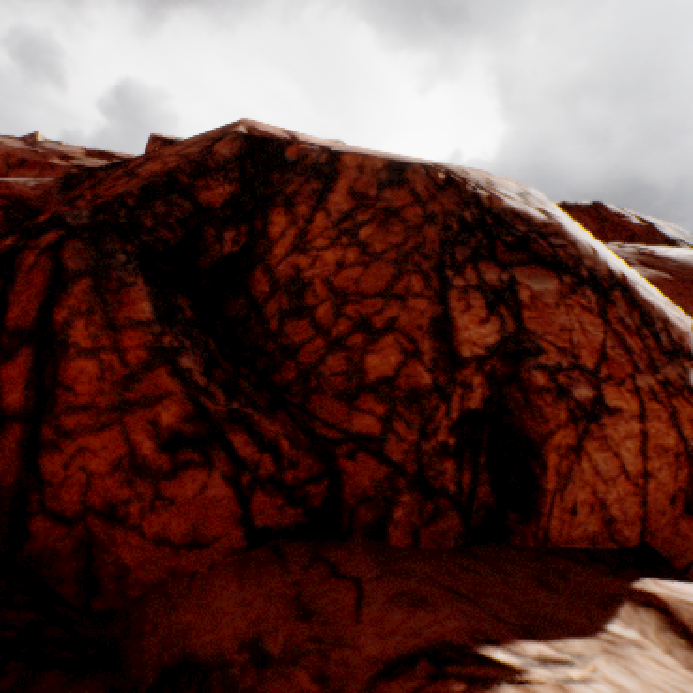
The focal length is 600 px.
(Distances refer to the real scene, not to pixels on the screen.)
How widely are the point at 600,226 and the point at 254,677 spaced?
873 inches

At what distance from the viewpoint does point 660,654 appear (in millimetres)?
7123

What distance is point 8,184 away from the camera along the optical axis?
9937 mm

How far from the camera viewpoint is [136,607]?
722 centimetres

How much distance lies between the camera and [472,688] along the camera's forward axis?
5.58 meters

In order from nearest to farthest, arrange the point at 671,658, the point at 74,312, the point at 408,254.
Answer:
1. the point at 671,658
2. the point at 74,312
3. the point at 408,254

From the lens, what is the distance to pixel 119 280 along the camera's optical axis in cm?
807

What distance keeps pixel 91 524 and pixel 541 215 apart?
817 cm

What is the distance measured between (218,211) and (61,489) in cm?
483

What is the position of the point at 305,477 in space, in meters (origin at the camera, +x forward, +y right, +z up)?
(7.66, -0.56, -1.64)

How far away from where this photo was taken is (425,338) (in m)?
8.39

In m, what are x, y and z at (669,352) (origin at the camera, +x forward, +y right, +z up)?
(10.61, 5.26, -0.05)

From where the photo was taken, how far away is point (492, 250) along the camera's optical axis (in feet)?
30.3

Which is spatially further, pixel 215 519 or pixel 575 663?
pixel 215 519

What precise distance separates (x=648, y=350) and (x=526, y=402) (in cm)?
283

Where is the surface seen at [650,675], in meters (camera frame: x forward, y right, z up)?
(6.62, 3.01, -3.29)

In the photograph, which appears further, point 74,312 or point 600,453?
point 600,453

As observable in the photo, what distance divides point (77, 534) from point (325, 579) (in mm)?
3227

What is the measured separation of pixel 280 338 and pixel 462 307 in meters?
2.66

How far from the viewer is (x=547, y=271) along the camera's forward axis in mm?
9569

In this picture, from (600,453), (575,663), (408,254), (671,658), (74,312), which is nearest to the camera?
(575,663)

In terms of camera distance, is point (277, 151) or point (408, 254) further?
point (277, 151)

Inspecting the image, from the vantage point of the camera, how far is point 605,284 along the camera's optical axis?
10.2 metres
